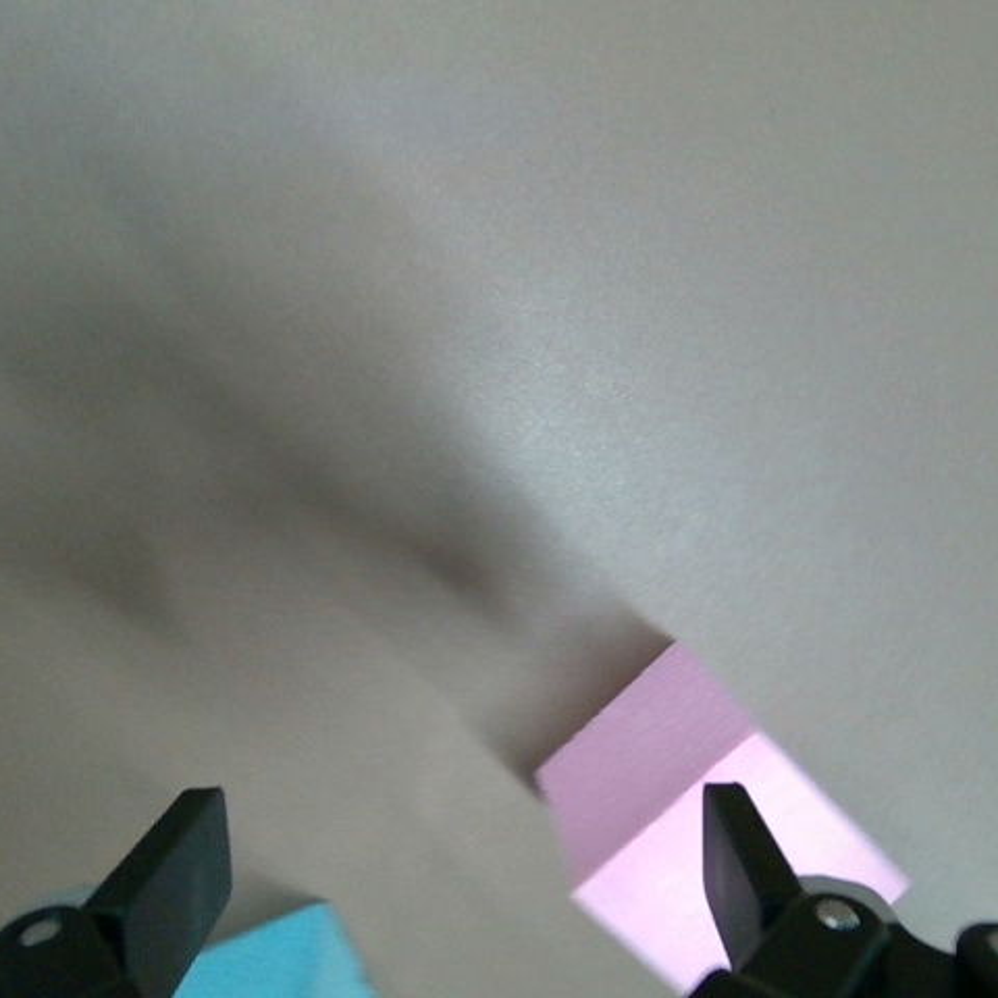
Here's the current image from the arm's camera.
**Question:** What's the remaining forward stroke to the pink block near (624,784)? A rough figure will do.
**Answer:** About 4 centimeters.

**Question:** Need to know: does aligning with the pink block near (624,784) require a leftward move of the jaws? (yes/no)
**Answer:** No.

